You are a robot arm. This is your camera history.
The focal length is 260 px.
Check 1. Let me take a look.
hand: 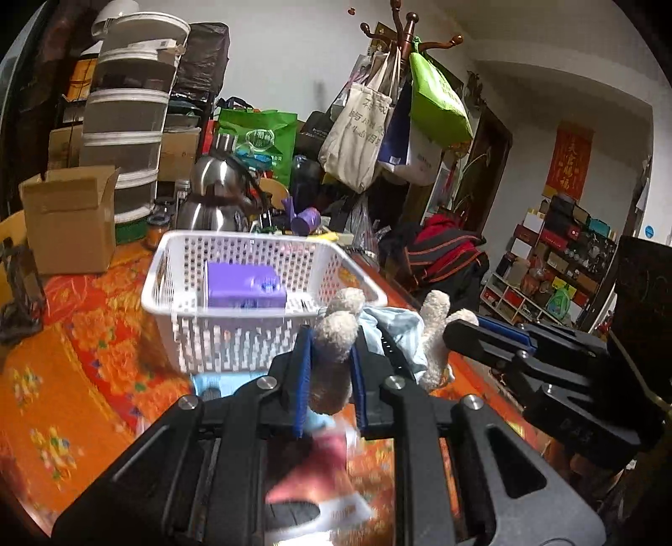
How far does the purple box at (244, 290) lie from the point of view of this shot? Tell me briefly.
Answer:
0.353 m, roughly.
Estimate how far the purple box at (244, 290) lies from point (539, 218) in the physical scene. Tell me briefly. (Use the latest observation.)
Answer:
Roughly 2.904 m in a straight line.
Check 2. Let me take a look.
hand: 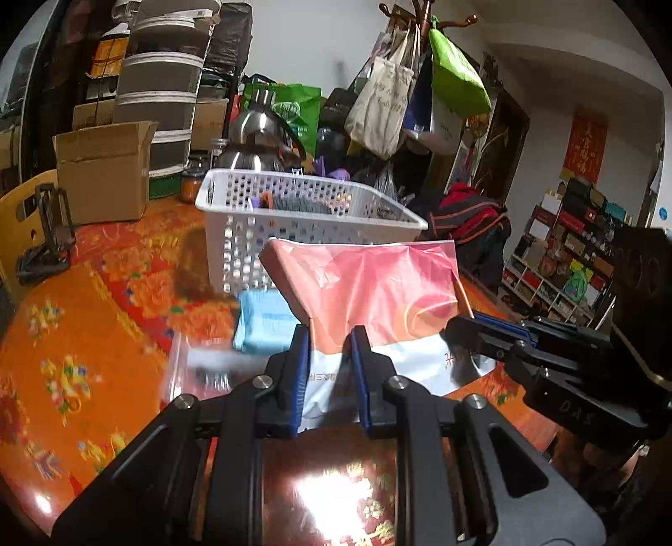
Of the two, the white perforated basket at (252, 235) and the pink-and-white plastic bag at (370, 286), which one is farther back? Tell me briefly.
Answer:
Farther: the white perforated basket
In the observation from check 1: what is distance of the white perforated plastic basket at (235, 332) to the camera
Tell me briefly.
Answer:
Its depth is about 0.259 m.
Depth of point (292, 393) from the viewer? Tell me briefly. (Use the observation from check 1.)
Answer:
0.075 m from the camera.
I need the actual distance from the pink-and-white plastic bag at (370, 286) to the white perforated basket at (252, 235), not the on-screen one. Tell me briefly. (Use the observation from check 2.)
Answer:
Around 0.162 m.
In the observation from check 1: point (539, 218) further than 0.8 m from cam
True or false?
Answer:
True.
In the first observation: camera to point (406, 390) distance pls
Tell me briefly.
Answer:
Close to 0.073 m.
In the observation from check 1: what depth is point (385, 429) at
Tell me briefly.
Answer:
0.065 m or so.
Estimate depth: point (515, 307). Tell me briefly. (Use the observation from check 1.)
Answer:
The camera is 2.186 m from point (515, 307).
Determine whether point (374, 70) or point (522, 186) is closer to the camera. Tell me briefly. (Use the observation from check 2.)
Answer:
Point (374, 70).
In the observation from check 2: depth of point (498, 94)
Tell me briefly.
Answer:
Roughly 1.711 m.
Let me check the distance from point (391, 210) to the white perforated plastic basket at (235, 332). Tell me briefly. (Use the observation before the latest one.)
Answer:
Looks like 1.041 m.
